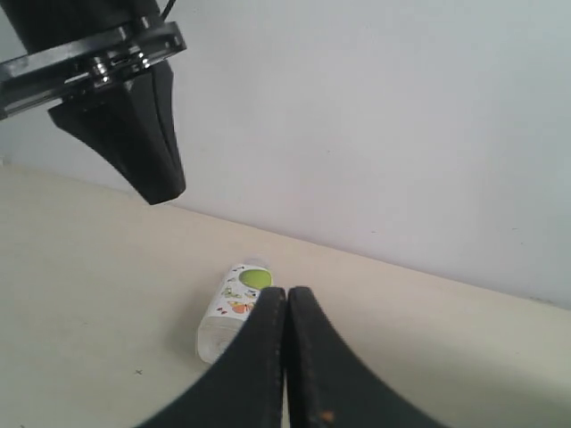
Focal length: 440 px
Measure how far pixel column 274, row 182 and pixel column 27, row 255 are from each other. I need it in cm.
38.5 centimetres
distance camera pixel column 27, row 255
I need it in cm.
63.2 centimetres
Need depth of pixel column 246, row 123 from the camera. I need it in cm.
73.4 centimetres
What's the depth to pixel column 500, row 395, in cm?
46.3 centimetres
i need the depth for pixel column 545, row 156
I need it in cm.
57.8 centimetres
